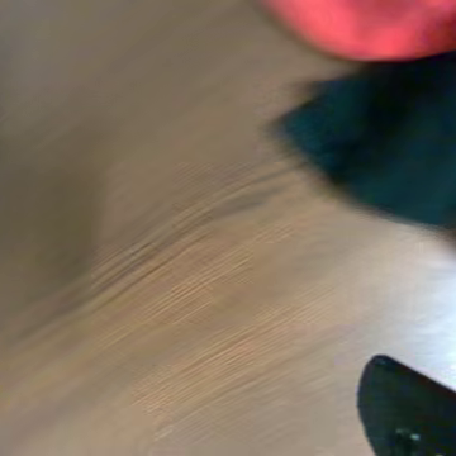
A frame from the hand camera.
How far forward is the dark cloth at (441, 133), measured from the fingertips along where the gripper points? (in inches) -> around 6.1 inches
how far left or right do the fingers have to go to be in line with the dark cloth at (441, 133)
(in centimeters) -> 14.9 centimeters to the right
